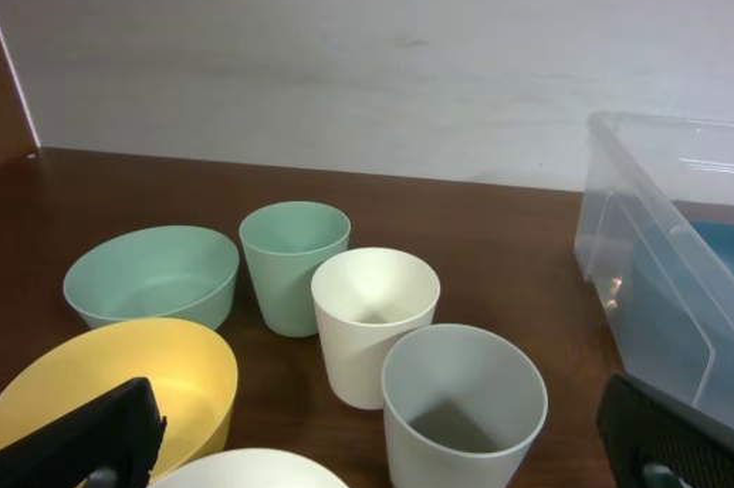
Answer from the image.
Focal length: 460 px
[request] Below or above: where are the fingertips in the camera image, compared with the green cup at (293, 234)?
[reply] below
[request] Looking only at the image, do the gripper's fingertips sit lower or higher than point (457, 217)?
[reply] lower
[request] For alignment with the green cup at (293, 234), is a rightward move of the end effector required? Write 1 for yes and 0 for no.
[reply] 0
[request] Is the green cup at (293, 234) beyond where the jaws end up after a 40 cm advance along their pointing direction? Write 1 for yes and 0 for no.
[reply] 0
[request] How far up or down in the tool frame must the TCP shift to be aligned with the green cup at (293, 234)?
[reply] 8.9 cm down
